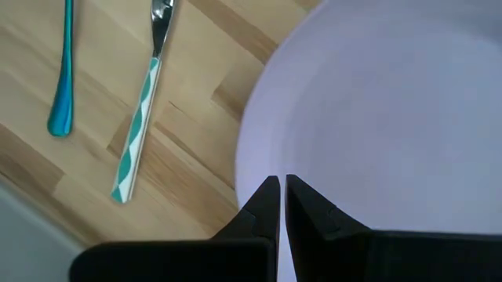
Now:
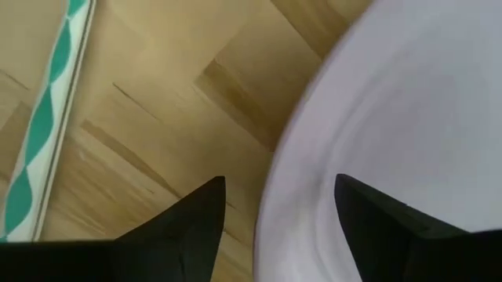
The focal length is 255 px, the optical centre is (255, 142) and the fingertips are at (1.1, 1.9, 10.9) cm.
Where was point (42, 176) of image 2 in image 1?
[135, 153]
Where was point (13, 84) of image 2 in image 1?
[123, 104]
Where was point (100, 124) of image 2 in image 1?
[162, 123]
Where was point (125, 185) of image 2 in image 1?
[175, 159]
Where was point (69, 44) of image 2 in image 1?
[150, 81]
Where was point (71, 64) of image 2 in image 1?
[150, 92]
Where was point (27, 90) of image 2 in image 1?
[130, 107]
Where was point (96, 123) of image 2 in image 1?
[161, 122]
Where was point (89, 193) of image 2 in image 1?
[158, 164]
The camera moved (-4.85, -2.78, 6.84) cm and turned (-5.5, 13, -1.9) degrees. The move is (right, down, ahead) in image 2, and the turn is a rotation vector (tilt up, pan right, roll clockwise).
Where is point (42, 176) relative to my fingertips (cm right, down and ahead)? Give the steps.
Match in image 1: (135, 153)
Lens distortion: small
Without the rotation = (135, 153) rotated by (5.5, -13, 1.9) degrees = (54, 123)
Disparity in y = 123 - 176 = -53 px
Pixels from centre = 123 - 142 = -19 px
Depth = (focal length * move down - pixels from centre * move ahead) / disparity = (255 * (-2.78) - (-19) * 6.84) / (-53) = (-708.9 - (-129.96)) / (-53) = -578.94 / (-53) = 10.9 cm
Right of the camera = (x - centre x) * depth / focal length = (42 - 255) * 10.9 / 255 = -9.1 cm
Down from the camera = (y - centre y) * depth / focal length = (176 - 142) * 10.9 / 255 = 1.5 cm
From the fingertips = (right, down, depth) - fingertips = (-9.1, 1.5, 10.9) - (1.1, 1.9, 10.9) = (-10.2, -0.4, 0.0) cm
If I closed now, would that point be between the fingertips? no
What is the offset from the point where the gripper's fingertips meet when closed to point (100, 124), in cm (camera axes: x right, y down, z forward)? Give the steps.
Match in image 1: (162, 123)
Lens distortion: small
Without the rotation = (162, 123) rotated by (5.5, -13, 1.9) degrees = (89, 90)
Disparity in y = 90 - 124 = -34 px
Pixels from centre = 90 - 142 = -52 px
Depth = (focal length * move down - pixels from centre * move ahead) / disparity = (255 * (-2.78) - (-52) * 6.84) / (-34) = (-708.9 - (-355.68)) / (-34) = -353.22 / (-34) = 10.4 cm
Right of the camera = (x - centre x) * depth / focal length = (100 - 255) * 10.4 / 255 = -6.3 cm
Down from the camera = (y - centre y) * depth / focal length = (124 - 142) * 10.4 / 255 = -0.7 cm
From the fingertips = (right, down, depth) - fingertips = (-6.3, -0.7, 10.4) - (1.1, 1.9, 10.9) = (-7.4, -2.6, -0.5) cm
If I closed now, would that point be between the fingertips? no
